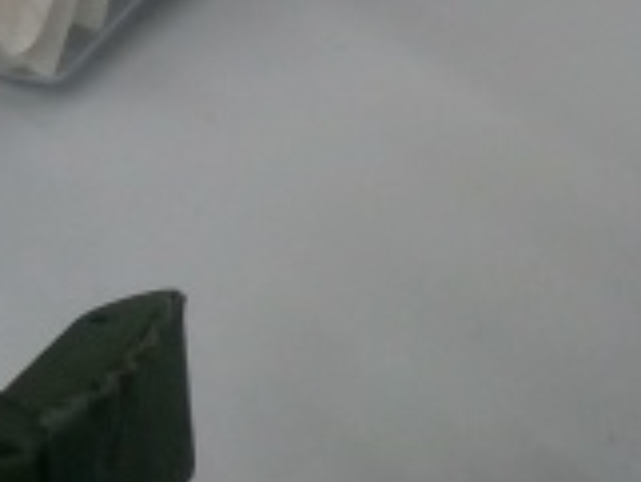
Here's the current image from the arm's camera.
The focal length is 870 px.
* **point [117, 121] range from camera (m):** 0.17
* **range point [248, 149] to point [280, 276] (m):** 0.03
* **measured depth of point [579, 388] (m):** 0.14
* **point [280, 276] or point [404, 5] in front:** point [280, 276]
